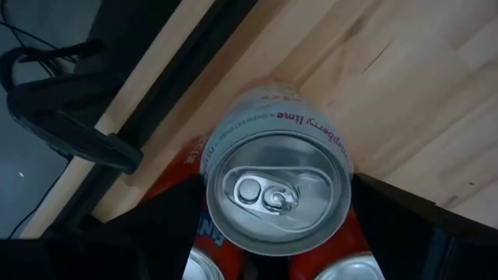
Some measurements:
**Question:** Suppose the image is rotated 180 degrees. Which of the red can at x=215, y=248 or the silver-white can at x=277, y=166 would end up nearer the top edge?
**Answer:** The red can.

**Question:** If y increases upward from the bottom of the image, is the y of the red can at x=215, y=248 minus the y of the silver-white can at x=277, y=166 positive or negative?
**Answer:** Negative.

